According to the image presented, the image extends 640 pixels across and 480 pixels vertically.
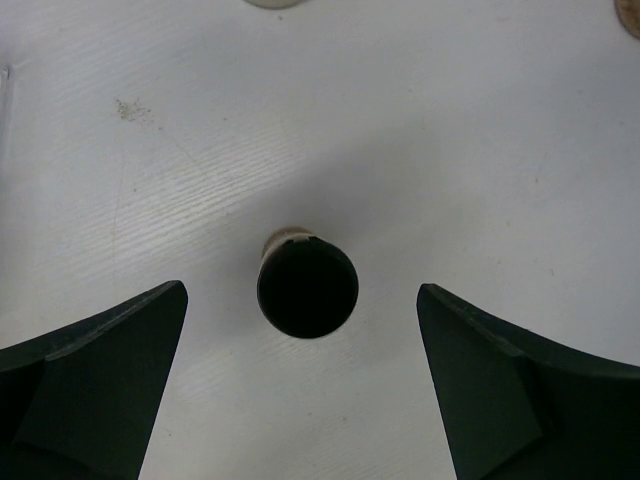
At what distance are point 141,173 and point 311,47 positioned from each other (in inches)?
5.13

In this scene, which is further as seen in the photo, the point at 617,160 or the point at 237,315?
the point at 617,160

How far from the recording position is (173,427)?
25.8 cm

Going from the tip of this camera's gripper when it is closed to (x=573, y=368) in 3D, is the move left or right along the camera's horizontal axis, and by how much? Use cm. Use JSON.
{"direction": "right", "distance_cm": 5.0}

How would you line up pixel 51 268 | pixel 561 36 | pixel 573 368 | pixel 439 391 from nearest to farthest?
pixel 573 368
pixel 439 391
pixel 51 268
pixel 561 36

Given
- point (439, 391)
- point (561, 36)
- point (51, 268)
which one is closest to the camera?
point (439, 391)

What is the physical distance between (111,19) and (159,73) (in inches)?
1.54

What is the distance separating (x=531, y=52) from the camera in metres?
0.259

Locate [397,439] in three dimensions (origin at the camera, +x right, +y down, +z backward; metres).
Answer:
(0.059, 0.139, -0.279)

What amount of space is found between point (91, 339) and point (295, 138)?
0.606 feet

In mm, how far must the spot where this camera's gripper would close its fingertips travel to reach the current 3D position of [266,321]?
116

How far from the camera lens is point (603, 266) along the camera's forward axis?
0.932ft

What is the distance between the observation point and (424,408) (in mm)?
279

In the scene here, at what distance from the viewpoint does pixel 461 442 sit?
10.6cm

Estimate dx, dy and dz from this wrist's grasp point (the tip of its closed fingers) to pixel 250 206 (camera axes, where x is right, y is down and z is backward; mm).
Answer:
(-36, -42, -98)

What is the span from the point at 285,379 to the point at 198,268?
0.310 ft

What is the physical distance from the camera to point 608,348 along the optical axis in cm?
29.3

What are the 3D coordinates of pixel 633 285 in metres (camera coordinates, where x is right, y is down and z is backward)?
(0.238, 0.029, -0.289)

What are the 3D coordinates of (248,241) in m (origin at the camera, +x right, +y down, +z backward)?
(-0.043, -0.003, -0.250)

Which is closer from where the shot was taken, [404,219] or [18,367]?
[18,367]

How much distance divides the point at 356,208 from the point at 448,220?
0.212 ft

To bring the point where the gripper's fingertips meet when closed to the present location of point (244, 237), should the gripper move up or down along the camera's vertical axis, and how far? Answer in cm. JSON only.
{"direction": "up", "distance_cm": 2.3}

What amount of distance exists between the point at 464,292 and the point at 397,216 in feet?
0.240

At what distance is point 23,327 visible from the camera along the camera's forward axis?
0.239 metres

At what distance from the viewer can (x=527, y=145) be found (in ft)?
0.873

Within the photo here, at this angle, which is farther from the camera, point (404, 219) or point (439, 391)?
point (404, 219)

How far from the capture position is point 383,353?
27.0 centimetres
